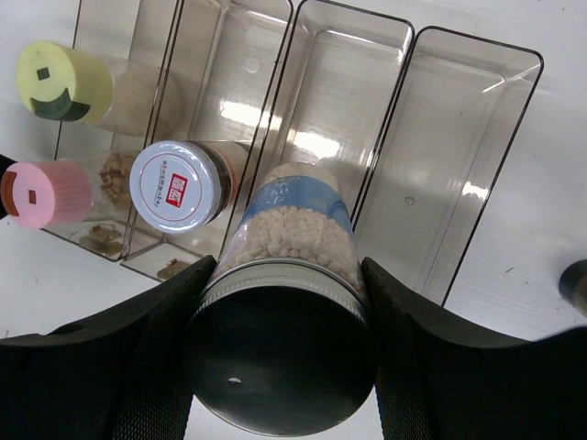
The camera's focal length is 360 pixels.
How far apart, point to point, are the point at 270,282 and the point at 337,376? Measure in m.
Roughly 0.032 metres.
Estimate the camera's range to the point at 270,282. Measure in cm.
Roughly 9.1 centimetres.
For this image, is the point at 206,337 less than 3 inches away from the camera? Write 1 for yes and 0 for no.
0
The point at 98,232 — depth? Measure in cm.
Roughly 32.8 centimetres.
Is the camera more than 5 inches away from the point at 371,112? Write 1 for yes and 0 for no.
1
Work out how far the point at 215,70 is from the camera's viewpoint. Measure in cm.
Roughly 30.9 centimetres.
